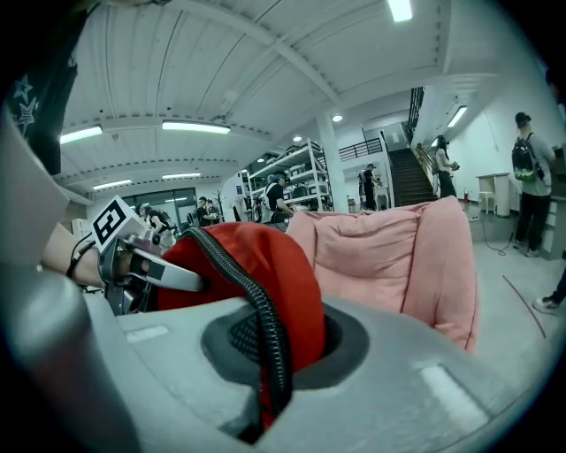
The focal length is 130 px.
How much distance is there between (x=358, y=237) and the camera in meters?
0.420

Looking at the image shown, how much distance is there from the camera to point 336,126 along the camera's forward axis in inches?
223.02

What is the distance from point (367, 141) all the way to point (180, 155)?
7.854 meters

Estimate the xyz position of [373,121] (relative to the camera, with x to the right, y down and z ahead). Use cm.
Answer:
(441.3, -514.0, 503.1)

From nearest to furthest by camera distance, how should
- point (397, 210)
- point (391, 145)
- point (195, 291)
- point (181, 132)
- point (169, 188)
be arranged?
1. point (195, 291)
2. point (397, 210)
3. point (181, 132)
4. point (169, 188)
5. point (391, 145)

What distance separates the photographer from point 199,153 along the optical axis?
3.231 m

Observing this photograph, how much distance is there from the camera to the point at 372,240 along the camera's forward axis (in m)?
0.380

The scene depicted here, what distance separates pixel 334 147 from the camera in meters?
2.248

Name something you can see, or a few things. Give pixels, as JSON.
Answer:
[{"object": "red fabric", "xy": [265, 273]}]

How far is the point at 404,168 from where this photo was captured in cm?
374.0

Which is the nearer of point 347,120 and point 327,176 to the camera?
point 327,176

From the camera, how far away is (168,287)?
119 mm

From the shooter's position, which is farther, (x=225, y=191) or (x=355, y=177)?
(x=355, y=177)

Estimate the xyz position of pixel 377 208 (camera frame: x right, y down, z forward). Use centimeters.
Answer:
(286.5, -49.5, 371.6)

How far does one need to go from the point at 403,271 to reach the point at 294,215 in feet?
1.617

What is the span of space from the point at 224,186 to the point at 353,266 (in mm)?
6051

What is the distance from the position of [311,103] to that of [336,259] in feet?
10.069

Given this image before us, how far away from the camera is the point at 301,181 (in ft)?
9.179
